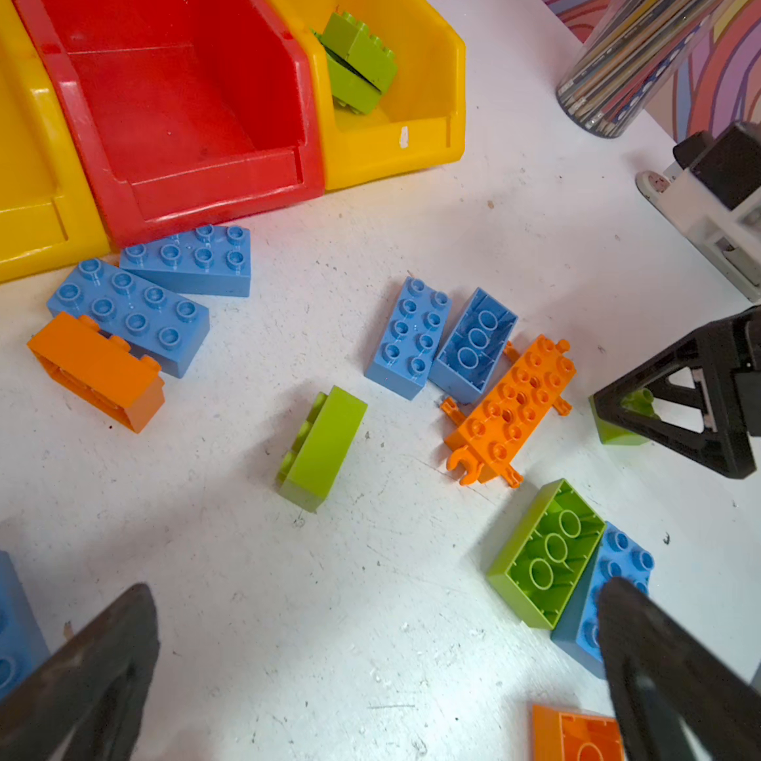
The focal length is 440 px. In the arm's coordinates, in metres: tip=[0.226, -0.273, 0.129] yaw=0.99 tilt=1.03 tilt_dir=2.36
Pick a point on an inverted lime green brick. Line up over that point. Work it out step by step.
Inverted lime green brick: at (548, 553)
Spot straight below the gripper: (283, 621)
Gap right in the picture ≈ 0.126 m
Gap up in the picture ≈ 0.027 m
Picture right, in the arm's axes = (cos(yaw), sin(yaw)) = (cos(0.99), sin(0.99)) = (0.549, 0.836)
Picture up, in the arm's axes = (-sin(yaw), cos(yaw)) = (-0.836, 0.549)
Move = gap right · picture right + gap up · picture up = 0.126 · (0.549, 0.836) + 0.027 · (-0.836, 0.549) = (0.047, 0.120) m
New position = tip + move = (0.226, -0.273) + (0.047, 0.120) = (0.273, -0.153) m
Length of the move = √(0.047² + 0.120²) = 0.129 m
Lined up already (within 0.02 m)? 0.129 ≥ 0.02, so no
